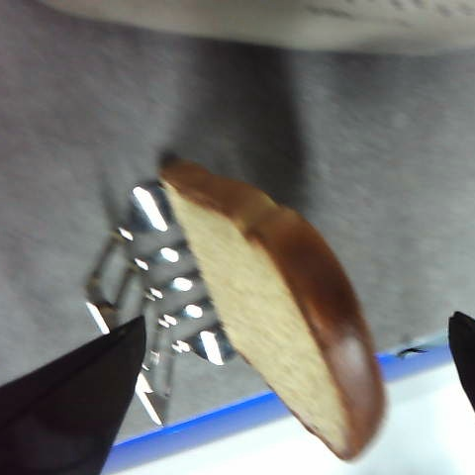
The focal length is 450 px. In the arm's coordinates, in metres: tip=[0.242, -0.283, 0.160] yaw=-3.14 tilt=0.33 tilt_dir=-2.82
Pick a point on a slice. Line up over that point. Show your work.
Slice: at (273, 308)
Going straight down, the gripper lands at: (278, 310)
Offset right in the image ≈ 0.001 m
Offset up in the image ≈ -0.004 m
Image right, in the arm's axes = (cos(yaw), sin(yaw)) = (cos(-3.14), sin(-3.14)) = (-1.000, -0.002)
Image up, in the arm's axes = (-sin(yaw), cos(yaw)) = (0.002, -1.000)
Move = offset right · image right + offset up · image up = 0.001 · (-1.000, -0.002) + (-0.004) · (0.002, -1.000) = (-0.001, 0.004) m
Target = tip + move = (0.242, -0.283) + (-0.001, 0.004) = (0.241, -0.279) m
Distance to move = √((-0.001)² + 0.004²) = 0.004 m
Lined up before the move (within 0.02 m)? 0.004 < 0.02, so yes
